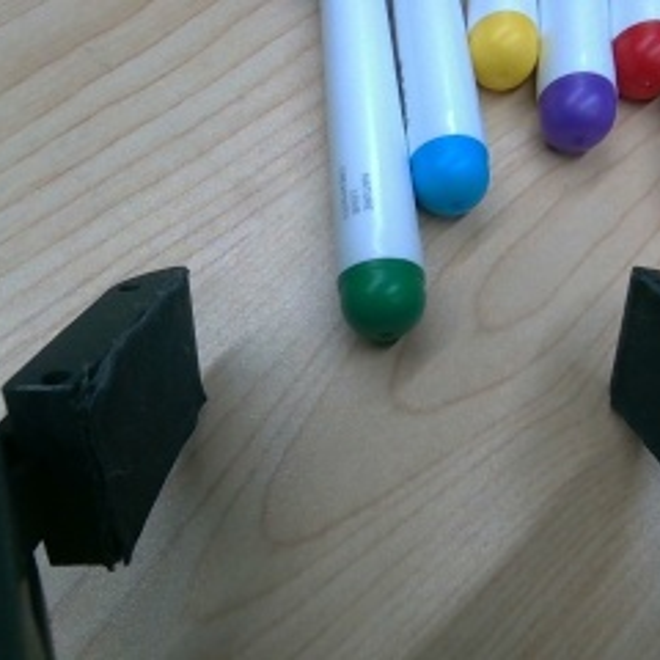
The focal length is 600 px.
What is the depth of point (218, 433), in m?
0.100
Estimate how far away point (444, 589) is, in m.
0.090
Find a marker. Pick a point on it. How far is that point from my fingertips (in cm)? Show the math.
Where the fingertips would meet: pixel (397, 303), depth ≈ 10.8 cm
Marker: pixel (378, 226), depth ≈ 10.0 cm
Ahead = object depth - fingertip depth = 10.0 - 10.8 = -0.8 cm
Right of the fingertips ≈ -0.4 cm
Down from the fingertips ≈ -1.3 cm
Distance = √(ahead² + right² + down²) = √((-0.8)² + (-0.4)² + (-1.3)²) = 1.6 cm
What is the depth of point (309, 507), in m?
0.095
